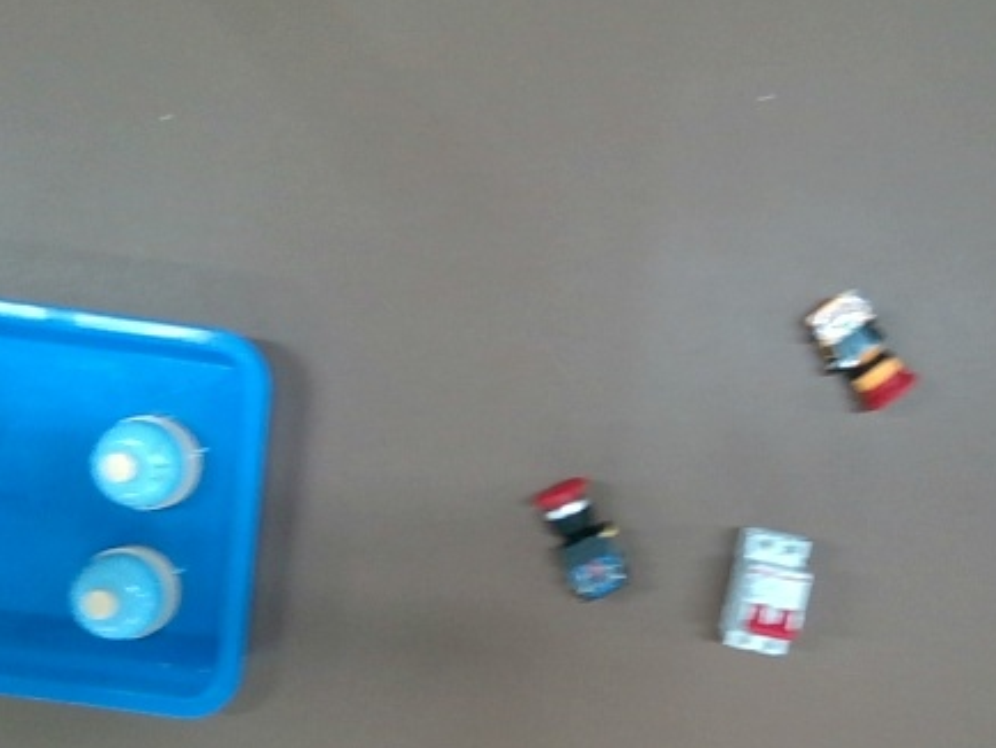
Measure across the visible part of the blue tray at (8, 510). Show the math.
Physical span ≈ 26.1 cm
Edge pixels: (37, 696), (86, 313)
Apparent span = sqrt((86 - 37)^2 + (696 - 313)^2) = 386 px
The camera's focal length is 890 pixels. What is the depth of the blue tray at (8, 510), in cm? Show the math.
Distance from the camera = focal length * physical span / apparent span = 890 * 26.1 / 386 = 60.2 cm
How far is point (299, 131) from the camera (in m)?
0.594
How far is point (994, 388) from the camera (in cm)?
60.7
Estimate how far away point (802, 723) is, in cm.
62.7
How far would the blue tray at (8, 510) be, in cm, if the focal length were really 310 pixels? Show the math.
Distance from the camera = focal length * physical span / apparent span = 310 * 26.1 / 386 = 21.0 cm
